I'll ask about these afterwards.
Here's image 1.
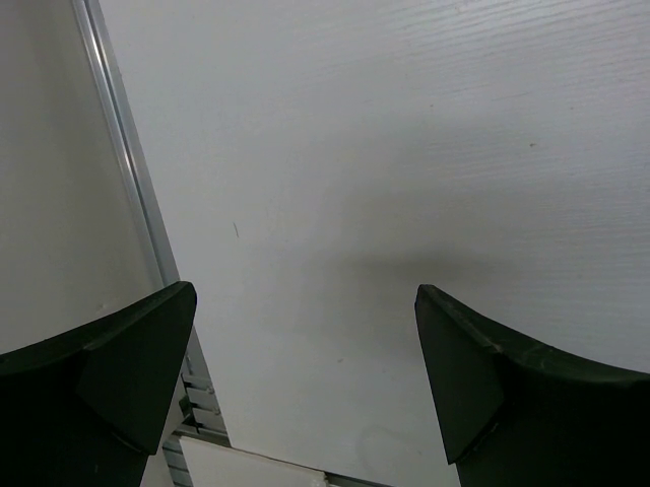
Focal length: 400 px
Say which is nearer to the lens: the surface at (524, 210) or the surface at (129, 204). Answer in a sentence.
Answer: The surface at (524, 210) is closest.
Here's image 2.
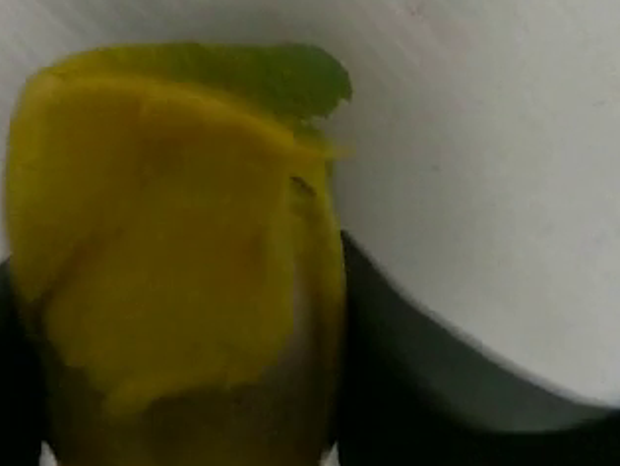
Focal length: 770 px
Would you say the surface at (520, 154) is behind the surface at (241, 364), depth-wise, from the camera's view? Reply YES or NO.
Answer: YES
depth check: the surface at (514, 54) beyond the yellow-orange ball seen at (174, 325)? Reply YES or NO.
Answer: YES
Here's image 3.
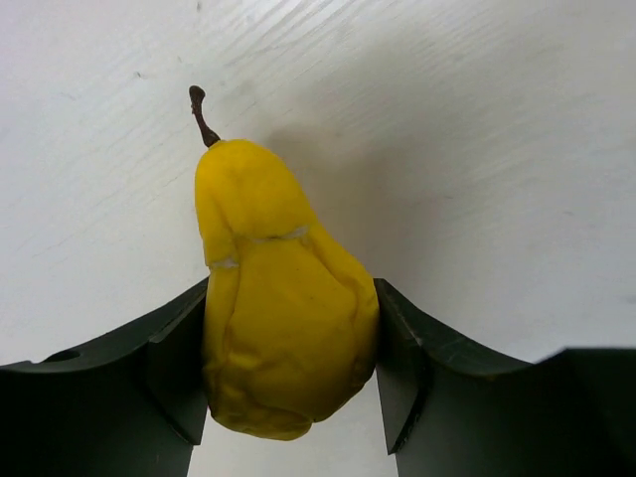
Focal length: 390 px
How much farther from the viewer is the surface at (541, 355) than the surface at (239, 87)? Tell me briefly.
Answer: Around 1.8 in, I think.
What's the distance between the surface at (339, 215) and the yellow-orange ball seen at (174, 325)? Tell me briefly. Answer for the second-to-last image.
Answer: Roughly 2.5 in in a straight line.
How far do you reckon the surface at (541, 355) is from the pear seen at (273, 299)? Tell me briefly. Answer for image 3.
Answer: Best guess: 6.3 in.
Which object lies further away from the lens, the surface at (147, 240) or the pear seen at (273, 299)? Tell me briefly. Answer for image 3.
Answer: The surface at (147, 240), I'd say.
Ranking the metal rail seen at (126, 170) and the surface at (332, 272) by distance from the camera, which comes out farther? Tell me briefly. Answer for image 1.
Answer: Probably the metal rail seen at (126, 170).
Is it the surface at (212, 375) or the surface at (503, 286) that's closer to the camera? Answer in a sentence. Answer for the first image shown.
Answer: The surface at (503, 286) is closer.
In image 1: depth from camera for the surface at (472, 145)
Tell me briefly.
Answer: 9.5 in or so.
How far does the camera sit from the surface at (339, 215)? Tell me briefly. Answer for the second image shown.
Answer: Approximately 6.0 in.
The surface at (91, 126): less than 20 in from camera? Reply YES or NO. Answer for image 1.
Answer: YES
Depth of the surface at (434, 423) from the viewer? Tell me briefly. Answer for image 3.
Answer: Looks like 2.6 in.
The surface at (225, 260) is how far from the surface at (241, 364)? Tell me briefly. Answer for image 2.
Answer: ~0.5 in
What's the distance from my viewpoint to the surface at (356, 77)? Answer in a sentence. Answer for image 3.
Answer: I'd say 5.6 in.
